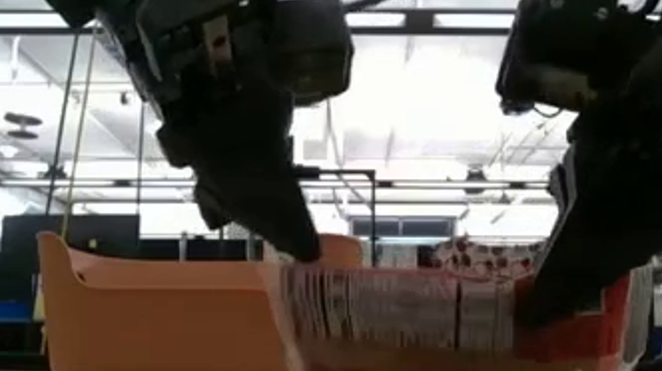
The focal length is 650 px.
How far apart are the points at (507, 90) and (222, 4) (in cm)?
14.2
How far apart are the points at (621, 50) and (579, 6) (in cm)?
2.8
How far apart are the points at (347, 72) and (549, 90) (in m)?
0.11
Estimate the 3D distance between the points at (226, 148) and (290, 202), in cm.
3.9
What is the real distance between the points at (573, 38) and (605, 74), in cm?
2.6
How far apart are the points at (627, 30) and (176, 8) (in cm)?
18.4
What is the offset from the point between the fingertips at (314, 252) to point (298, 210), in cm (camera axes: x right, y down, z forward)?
-0.7, -2.0, -0.7
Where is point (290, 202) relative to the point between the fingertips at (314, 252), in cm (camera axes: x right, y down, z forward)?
-1.1, -2.3, -0.7
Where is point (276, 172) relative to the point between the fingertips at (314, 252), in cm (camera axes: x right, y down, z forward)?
-1.8, -3.8, -0.5
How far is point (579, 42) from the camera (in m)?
0.26
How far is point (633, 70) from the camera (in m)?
0.20
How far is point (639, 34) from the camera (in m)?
0.27
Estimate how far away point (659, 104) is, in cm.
20.2
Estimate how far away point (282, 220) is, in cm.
30.6
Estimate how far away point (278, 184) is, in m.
0.31
